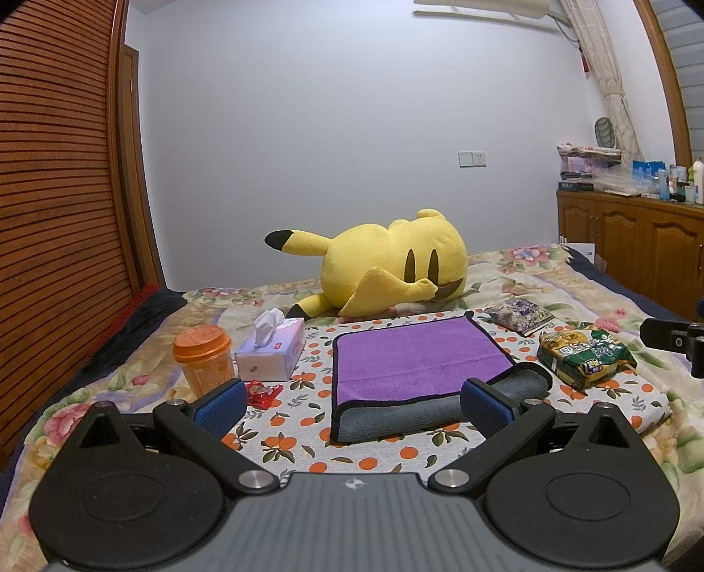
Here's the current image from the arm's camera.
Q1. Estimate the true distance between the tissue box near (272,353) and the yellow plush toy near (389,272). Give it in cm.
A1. 33 cm.

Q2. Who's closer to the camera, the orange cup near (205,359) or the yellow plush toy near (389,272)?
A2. The orange cup.

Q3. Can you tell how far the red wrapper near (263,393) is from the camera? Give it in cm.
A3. 47 cm.

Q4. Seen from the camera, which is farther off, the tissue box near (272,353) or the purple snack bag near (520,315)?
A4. The purple snack bag.

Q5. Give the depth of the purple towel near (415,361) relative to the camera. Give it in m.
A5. 0.53 m.

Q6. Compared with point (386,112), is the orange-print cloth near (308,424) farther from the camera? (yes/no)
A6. No.

